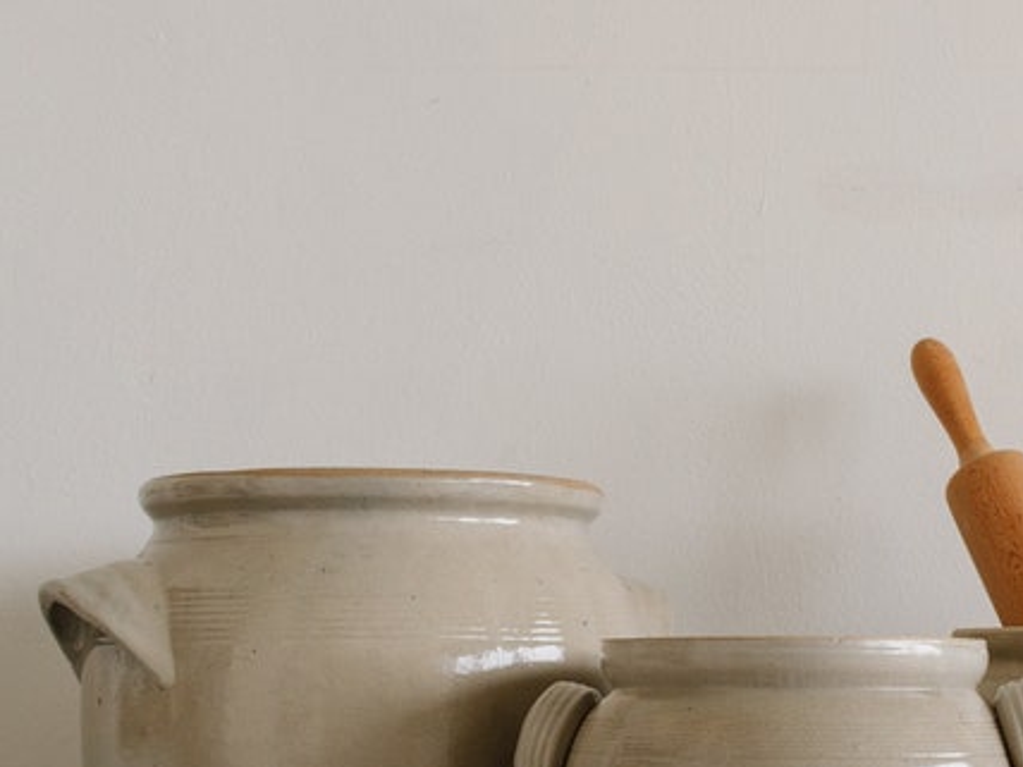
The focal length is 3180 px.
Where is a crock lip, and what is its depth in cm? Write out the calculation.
Location: (359, 491)
Endpoints: (139, 491), (598, 491)
Size in the image = 598 - 139 = 459 px
Physical size ≈ 23.0 cm
Depth = focal length · physical size / size in the image = 3180 · 23.0 / 459 = 159.3 cm
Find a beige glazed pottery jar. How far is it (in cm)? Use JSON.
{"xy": [333, 761], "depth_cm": 156.2}
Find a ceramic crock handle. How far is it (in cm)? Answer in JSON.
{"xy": [550, 741], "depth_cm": 151.4}
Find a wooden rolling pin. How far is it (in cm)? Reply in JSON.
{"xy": [1005, 512], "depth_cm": 170.1}
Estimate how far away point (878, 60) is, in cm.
186.1
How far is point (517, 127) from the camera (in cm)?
186.1
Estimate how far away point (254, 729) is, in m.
1.562
